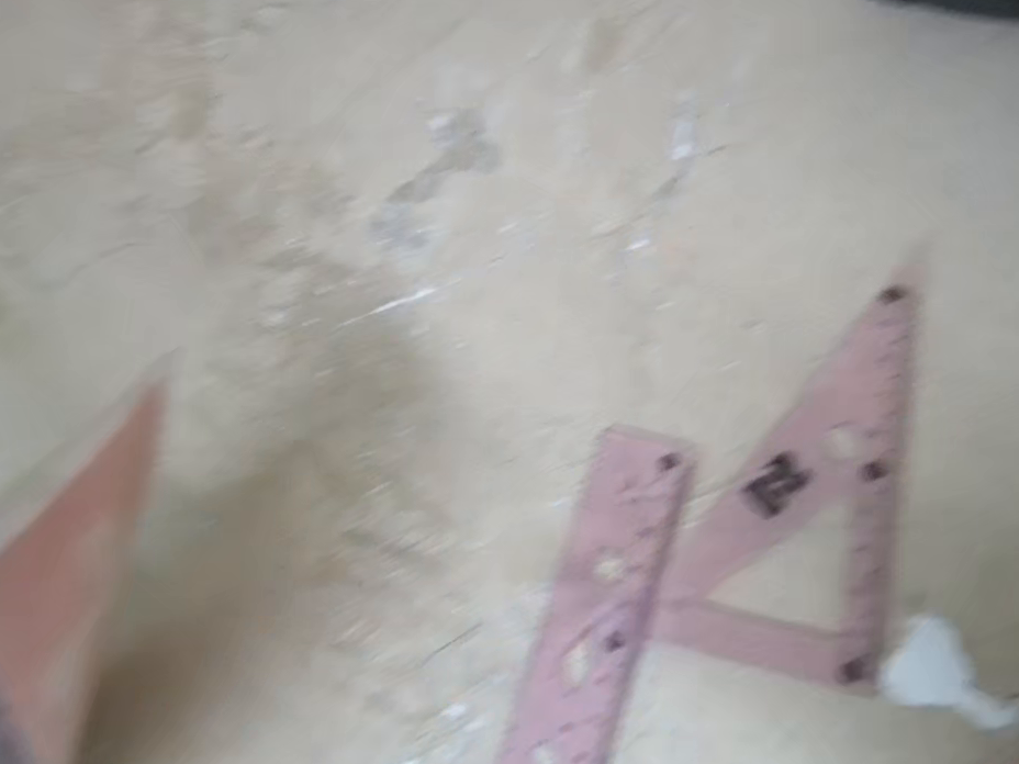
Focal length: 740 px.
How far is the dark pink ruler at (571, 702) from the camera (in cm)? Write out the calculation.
Real size: about 2.9 cm
Endpoints: (521, 686), (619, 718)
Size in the image = sqrt((619 - 521)^2 + (718 - 686)^2) = 103 px
Distance = focal length * real size / size in the image = 740 * 2.9 / 103 = 20.8 cm
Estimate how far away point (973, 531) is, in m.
0.19
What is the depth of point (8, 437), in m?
0.30
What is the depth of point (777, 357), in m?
0.21
